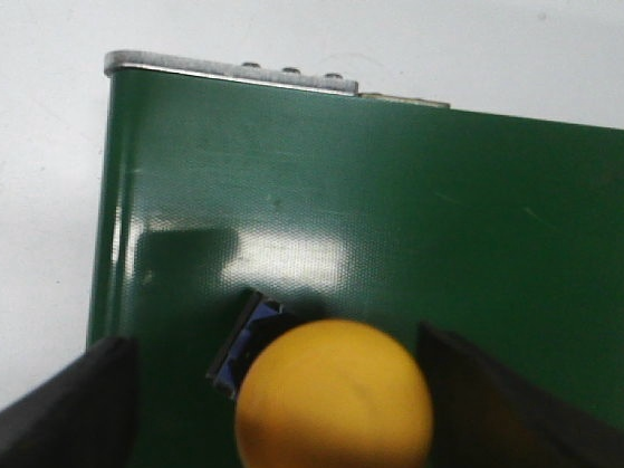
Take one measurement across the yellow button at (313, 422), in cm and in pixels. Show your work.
Actual span ~ 4.2 cm
Endpoints: (234, 422), (432, 422)
Apparent span = 432 - 234 = 198 px
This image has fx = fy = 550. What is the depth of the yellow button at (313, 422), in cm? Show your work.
Distance = focal length * actual span / apparent span = 550 * 4.2 / 198 = 11.7 cm
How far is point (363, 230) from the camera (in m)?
0.18
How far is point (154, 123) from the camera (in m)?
0.17
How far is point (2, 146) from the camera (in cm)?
23.2
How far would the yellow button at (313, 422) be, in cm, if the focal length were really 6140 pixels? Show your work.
Distance = focal length * actual span / apparent span = 6140 * 4.2 / 198 = 130.2 cm
